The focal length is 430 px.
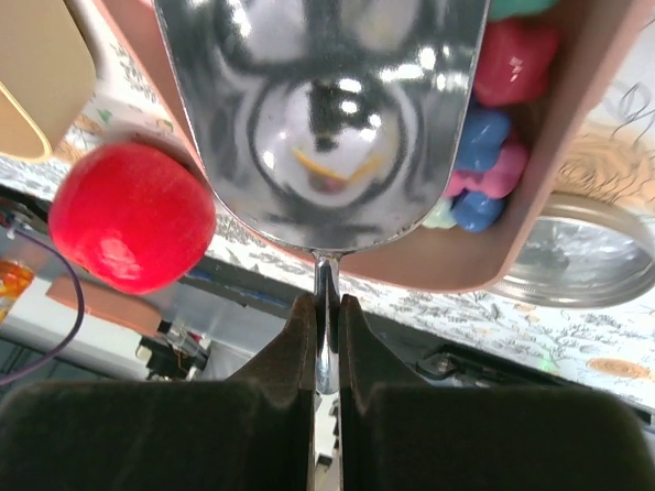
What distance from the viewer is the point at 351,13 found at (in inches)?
3.30

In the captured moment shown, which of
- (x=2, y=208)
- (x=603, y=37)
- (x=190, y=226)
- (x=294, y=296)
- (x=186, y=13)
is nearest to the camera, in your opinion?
(x=603, y=37)

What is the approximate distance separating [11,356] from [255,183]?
2.646 meters

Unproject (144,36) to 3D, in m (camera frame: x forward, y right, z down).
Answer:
(0.104, -0.044, -0.050)

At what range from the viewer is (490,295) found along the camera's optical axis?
261 millimetres

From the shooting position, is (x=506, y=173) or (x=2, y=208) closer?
(x=506, y=173)

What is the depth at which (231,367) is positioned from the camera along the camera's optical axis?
3.681 ft

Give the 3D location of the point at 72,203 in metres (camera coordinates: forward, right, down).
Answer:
(0.199, -0.117, -0.019)

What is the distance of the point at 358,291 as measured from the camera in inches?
12.95

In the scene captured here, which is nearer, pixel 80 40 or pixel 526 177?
pixel 526 177

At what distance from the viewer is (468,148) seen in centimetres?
12.1

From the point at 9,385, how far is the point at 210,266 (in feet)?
7.533

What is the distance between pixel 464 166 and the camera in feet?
0.423

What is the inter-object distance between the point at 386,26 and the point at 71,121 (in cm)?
14.5

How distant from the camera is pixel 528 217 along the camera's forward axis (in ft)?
0.355

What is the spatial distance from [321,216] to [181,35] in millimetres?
54

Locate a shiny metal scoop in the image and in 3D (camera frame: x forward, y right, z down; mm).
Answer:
(324,101), at (99, -1, -33)

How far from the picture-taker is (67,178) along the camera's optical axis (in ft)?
0.683
